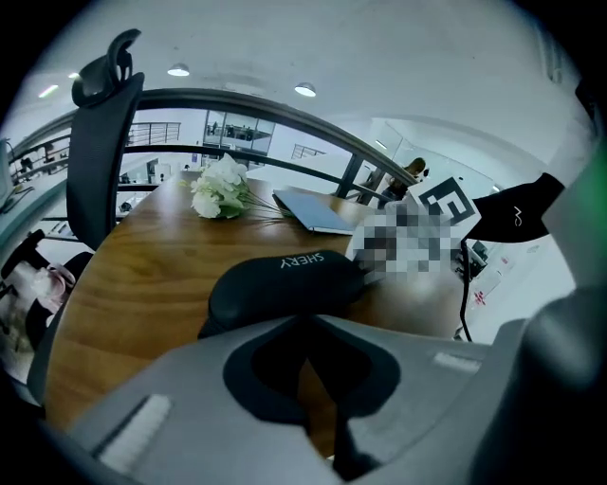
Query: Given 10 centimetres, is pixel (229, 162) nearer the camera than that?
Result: No
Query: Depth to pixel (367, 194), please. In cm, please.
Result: 85.8
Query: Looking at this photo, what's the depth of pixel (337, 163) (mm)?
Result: 2024
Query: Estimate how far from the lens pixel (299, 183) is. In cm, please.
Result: 192.4
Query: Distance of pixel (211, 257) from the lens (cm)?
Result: 16.3
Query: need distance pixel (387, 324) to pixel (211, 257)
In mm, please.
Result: 249
